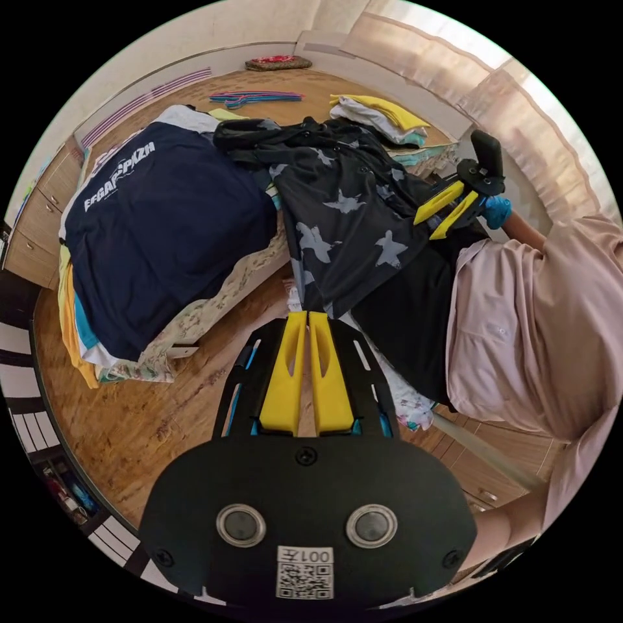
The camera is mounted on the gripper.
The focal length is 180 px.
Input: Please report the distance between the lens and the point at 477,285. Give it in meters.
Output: 0.211 metres.
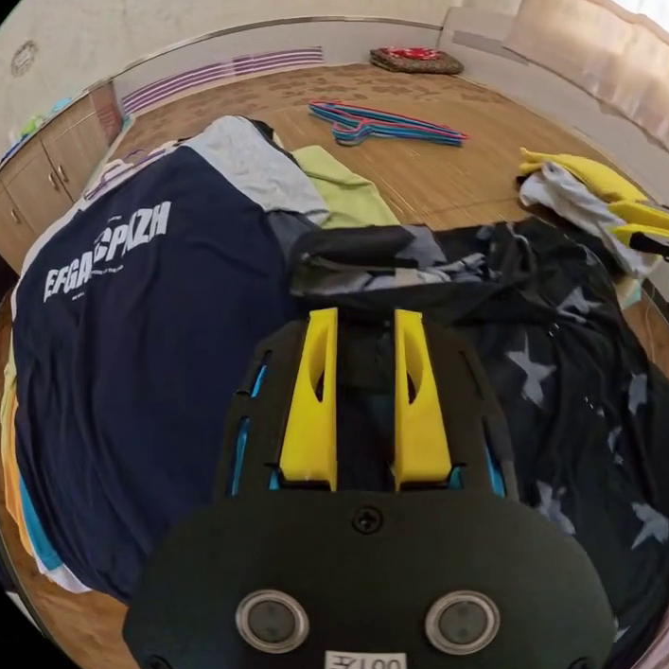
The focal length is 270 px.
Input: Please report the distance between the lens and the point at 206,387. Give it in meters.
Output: 0.231 metres.
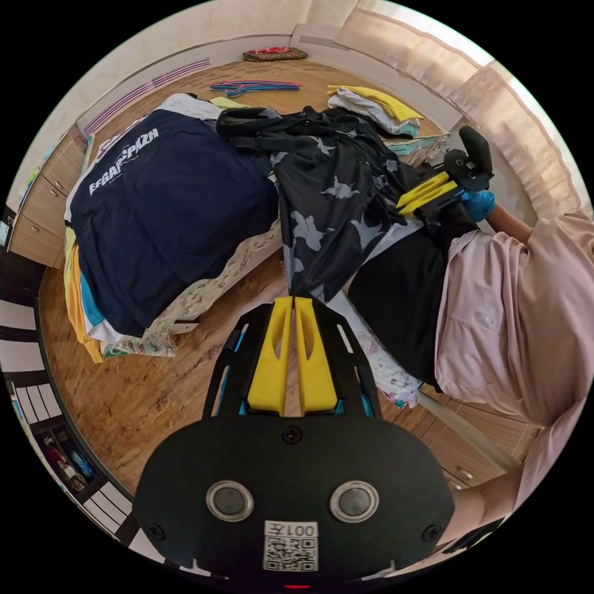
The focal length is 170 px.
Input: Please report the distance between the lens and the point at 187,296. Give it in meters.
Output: 0.418 metres.
